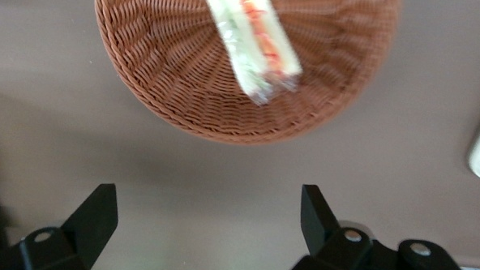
Operator: If the hand keeps moving straight where it points, how far until the fingertips are level with the basket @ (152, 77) in cm? Round it.
Robot: 21 cm
Operator: How far must the arm move sideways so the gripper is aligned with the basket in cm? Round it.
Robot: Left 8 cm
Operator: Vertically, in the gripper's view, how far is the basket from the jaws' center line in cm? Round it.
Robot: Up 3 cm
